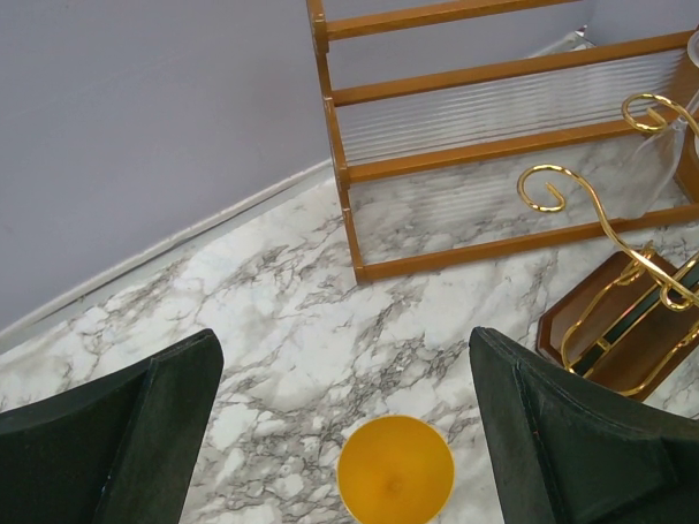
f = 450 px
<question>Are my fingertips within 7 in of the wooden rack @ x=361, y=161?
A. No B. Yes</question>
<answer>A</answer>
